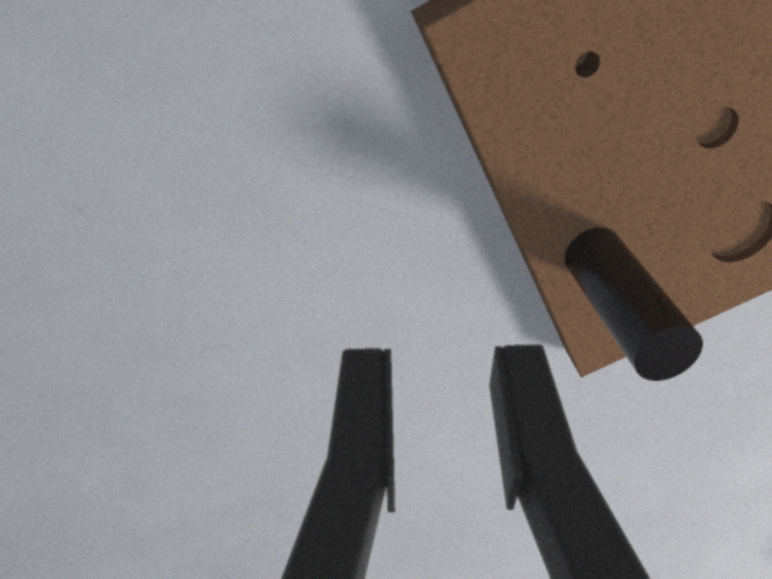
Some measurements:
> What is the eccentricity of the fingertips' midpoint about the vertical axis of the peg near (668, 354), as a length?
3 inches
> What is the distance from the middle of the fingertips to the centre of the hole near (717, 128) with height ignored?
4 inches
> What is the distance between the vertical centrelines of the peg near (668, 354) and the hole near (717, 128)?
2 inches
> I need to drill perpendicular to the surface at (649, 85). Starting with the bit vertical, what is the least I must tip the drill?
0°
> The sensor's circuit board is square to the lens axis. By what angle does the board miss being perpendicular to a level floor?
53°
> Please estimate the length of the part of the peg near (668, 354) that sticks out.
2 inches
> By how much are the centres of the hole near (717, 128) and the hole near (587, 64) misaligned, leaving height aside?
2 inches
